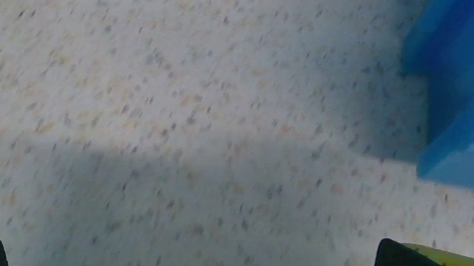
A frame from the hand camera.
<question>how far forward along the approach axis is the blue bin at (463, 63) relative to the finger tips</question>
<answer>5.8 cm.</answer>
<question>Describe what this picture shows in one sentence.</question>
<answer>A blurry close view of a pale speckled surface with part of a blue object at the right edge, a shadow across the surface, and dark gripper parts at the bottom corners.</answer>
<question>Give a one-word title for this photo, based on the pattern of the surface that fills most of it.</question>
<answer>Speckled</answer>
<question>sideways move needed to align with the blue bin at (463, 63)?</question>
<answer>9.2 cm to the right.</answer>
